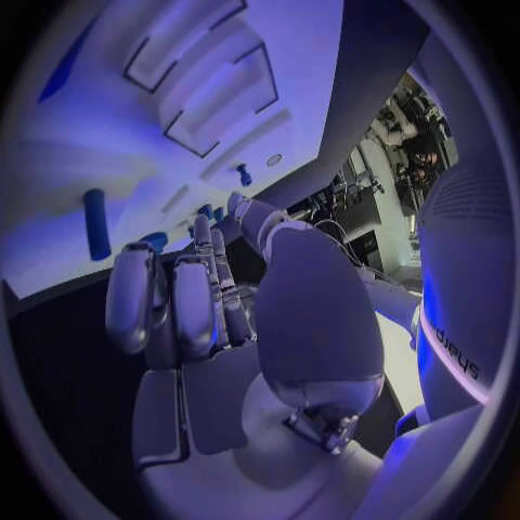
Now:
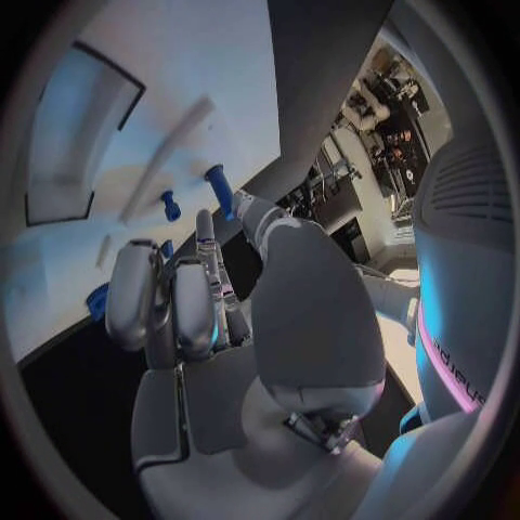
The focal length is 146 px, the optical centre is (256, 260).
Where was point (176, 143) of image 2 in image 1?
[261, 133]
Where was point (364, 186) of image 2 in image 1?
[385, 201]
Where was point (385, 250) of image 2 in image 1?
[399, 270]
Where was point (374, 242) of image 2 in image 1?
[390, 260]
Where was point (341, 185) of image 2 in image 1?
[363, 196]
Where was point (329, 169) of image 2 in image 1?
[353, 178]
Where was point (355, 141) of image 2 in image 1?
[381, 154]
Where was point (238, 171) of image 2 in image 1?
[286, 164]
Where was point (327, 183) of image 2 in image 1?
[350, 192]
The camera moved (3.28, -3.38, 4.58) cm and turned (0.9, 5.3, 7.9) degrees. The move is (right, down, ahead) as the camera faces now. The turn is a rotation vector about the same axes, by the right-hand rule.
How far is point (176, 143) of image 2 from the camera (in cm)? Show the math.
In image 1: (261, 133)
Lens distortion: too large to triangulate
Estimated depth ≈ 7.5 cm
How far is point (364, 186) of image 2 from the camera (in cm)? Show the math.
In image 1: (385, 201)
Lens distortion: too large to triangulate
Estimated depth ≈ 230.4 cm
